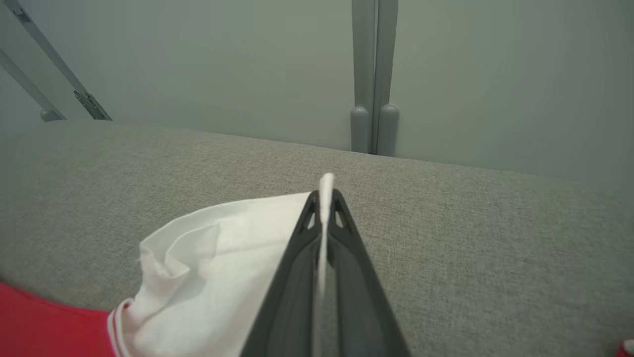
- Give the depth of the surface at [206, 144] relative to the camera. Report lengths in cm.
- approximately 28.4 centimeters
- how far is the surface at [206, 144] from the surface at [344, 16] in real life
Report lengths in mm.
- approximately 307 millimeters
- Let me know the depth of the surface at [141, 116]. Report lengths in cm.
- approximately 79.9 centimeters
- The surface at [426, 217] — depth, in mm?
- approximately 175 millimeters
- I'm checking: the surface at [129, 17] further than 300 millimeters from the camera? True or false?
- true
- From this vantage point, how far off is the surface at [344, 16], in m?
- approximately 0.398 meters
